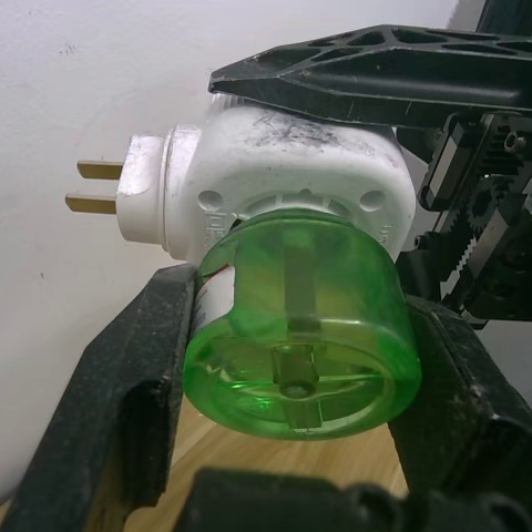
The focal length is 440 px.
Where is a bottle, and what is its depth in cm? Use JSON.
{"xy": [302, 349], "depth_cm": 7.0}
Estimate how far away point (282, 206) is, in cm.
9.2
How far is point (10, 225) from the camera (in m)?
0.216
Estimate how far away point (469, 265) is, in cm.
11.1
